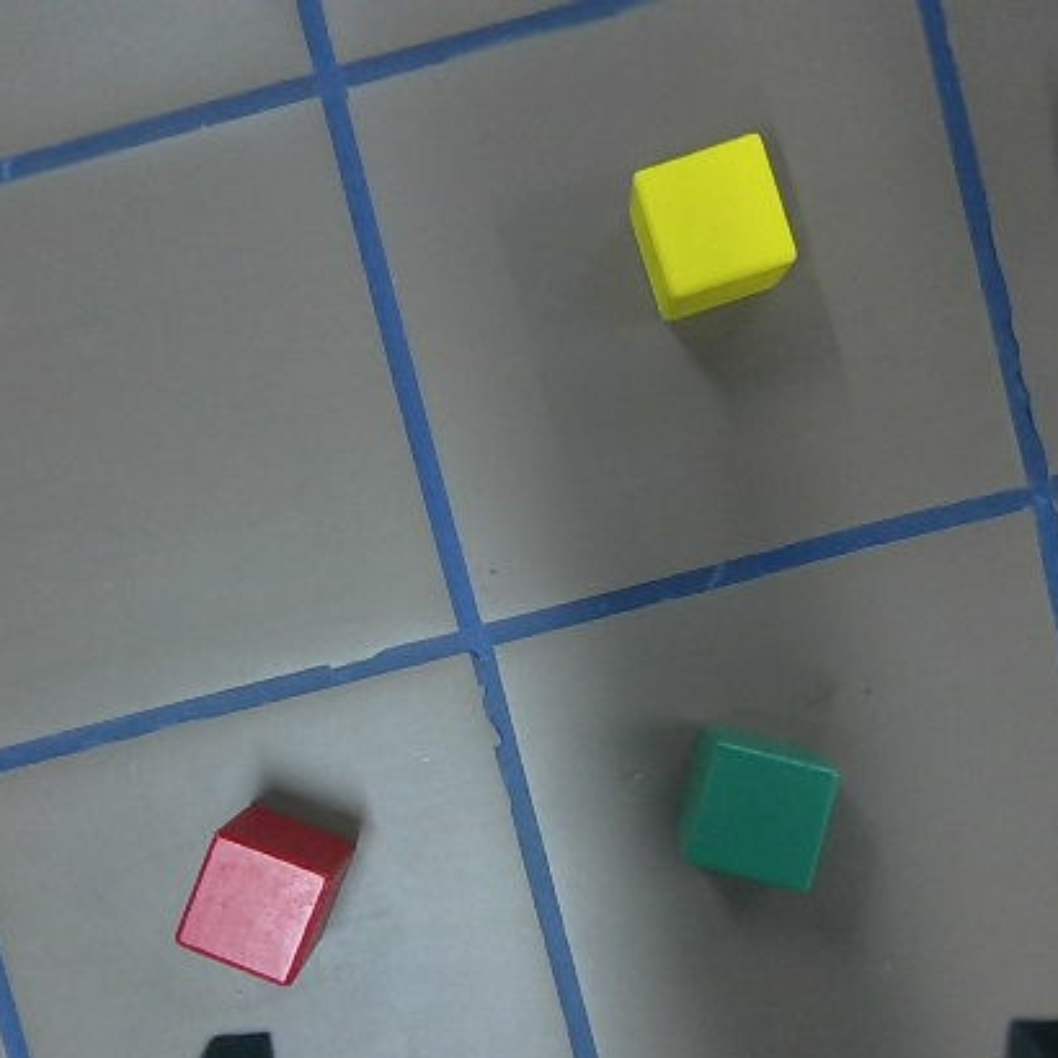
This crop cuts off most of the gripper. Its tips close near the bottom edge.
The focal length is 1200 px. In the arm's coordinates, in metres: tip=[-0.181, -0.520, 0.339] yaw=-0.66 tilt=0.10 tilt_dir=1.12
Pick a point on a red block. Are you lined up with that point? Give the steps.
Red block: at (269, 878)
Going straight down, the gripper lands at: (593, 745)
Error right in the image ≈ -0.125 m
Error up in the image ≈ -0.043 m
Image right, in the arm's axes = (cos(yaw), sin(yaw)) = (cos(-0.66), sin(-0.66)) = (0.790, -0.613)
Image up, in the arm's axes = (-sin(yaw), cos(yaw)) = (0.613, 0.790)
Move = error right · image right + error up · image up = -0.125 · (0.790, -0.613) + (-0.043) · (0.613, 0.790) = (-0.125, 0.043) m
Target = tip + move = (-0.181, -0.520) + (-0.125, 0.043) = (-0.306, -0.477) m
Length of the move = √((-0.125)² + 0.043²) = 0.132 m
Lined up (within 0.02 m)? 0.132 ≥ 0.02, so no
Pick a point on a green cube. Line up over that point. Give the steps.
Green cube: at (757, 798)
Going straight down, the gripper lands at: (593, 745)
Error right in the image ≈ 0.060 m
Error up in the image ≈ -0.015 m
Image right, in the arm's axes = (cos(yaw), sin(yaw)) = (cos(-0.66), sin(-0.66)) = (0.790, -0.613)
Image up, in the arm's axes = (-sin(yaw), cos(yaw)) = (0.613, 0.790)
Move = error right · image right + error up · image up = 0.060 · (0.790, -0.613) + (-0.015) · (0.613, 0.790) = (0.038, -0.049) m
Target = tip + move = (-0.181, -0.520) + (0.038, -0.049) = (-0.143, -0.569) m
Length of the move = √(0.038² + (-0.049)²) = 0.062 m
Lined up before moving (within 0.02 m)? 0.062 ≥ 0.02, so no
